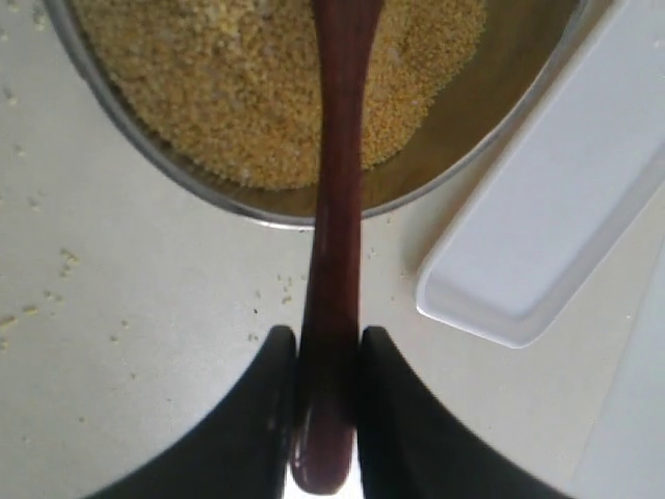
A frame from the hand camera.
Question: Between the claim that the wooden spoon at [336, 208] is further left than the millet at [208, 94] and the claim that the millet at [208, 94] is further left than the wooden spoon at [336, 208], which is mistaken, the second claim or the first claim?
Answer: the first claim

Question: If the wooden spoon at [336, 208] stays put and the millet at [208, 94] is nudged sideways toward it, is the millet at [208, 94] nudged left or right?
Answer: right

